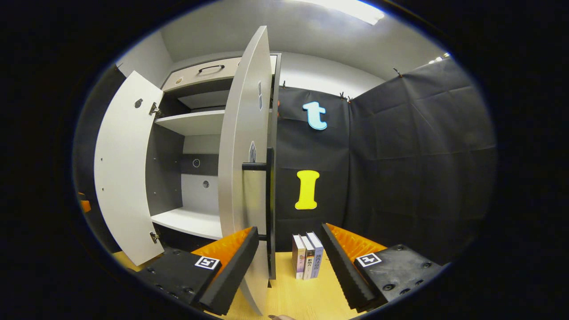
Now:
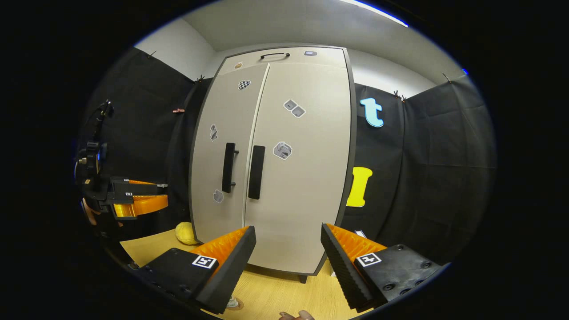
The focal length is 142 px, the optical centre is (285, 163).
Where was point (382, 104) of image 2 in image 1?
[326, 107]
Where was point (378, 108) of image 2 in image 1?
[322, 111]
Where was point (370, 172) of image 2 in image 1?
[316, 174]
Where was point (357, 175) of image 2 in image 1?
[304, 178]
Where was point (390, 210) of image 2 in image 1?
[346, 208]
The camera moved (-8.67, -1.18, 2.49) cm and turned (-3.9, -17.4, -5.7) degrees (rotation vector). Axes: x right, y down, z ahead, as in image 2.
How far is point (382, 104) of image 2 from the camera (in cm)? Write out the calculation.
Match in image 1: (326, 107)
Lens distortion: too large to triangulate
Depth by eye ≈ 87.2 cm
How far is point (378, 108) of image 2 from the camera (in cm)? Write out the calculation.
Match in image 1: (322, 111)
Lens distortion: too large to triangulate
Depth by eye ≈ 87.4 cm
